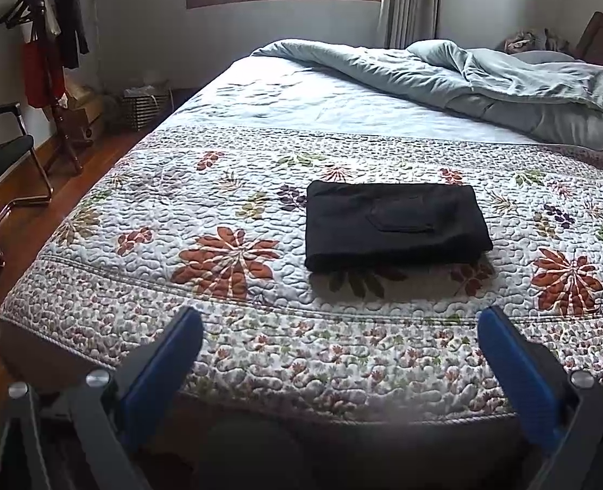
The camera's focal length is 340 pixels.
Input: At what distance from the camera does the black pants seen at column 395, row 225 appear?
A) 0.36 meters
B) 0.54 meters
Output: B
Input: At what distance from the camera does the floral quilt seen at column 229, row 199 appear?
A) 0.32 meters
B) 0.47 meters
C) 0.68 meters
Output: C
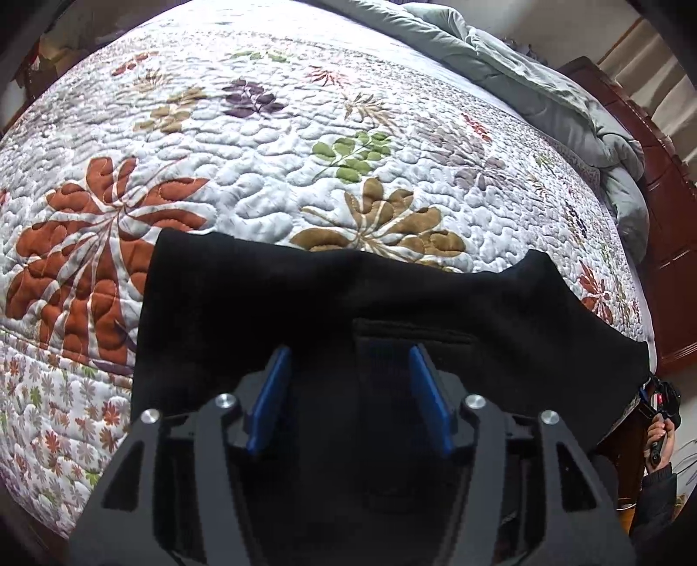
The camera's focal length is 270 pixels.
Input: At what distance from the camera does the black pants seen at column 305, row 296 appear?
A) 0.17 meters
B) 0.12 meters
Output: B
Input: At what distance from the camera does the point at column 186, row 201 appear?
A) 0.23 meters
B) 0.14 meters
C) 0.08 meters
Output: B
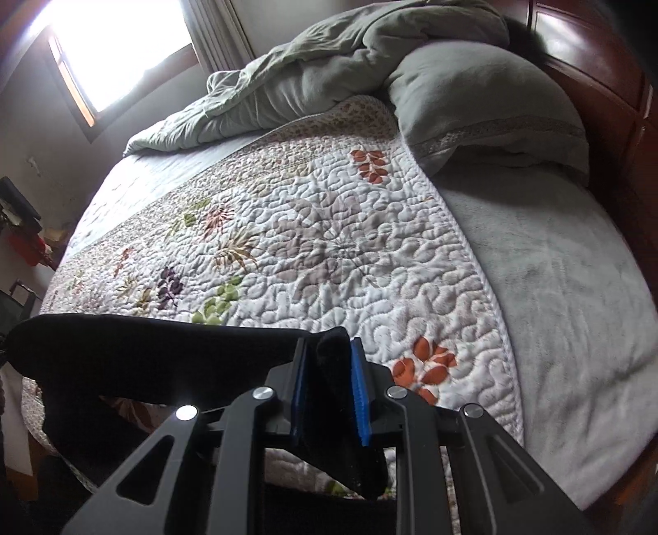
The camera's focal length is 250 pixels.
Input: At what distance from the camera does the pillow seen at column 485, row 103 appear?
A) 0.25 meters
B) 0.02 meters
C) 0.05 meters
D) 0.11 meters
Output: A
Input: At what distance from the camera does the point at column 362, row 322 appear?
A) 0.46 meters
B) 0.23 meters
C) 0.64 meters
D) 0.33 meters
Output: B
